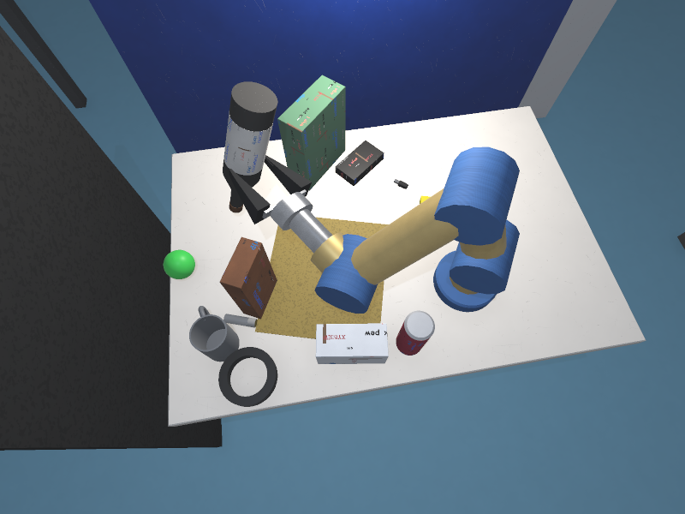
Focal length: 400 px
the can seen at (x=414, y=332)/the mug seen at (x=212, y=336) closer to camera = can
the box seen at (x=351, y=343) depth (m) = 0.737
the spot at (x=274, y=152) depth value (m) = 1.020
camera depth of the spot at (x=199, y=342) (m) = 0.765
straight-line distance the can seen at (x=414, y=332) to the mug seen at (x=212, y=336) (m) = 0.410
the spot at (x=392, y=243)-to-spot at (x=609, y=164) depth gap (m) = 1.508
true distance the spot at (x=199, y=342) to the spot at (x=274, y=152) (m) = 0.509
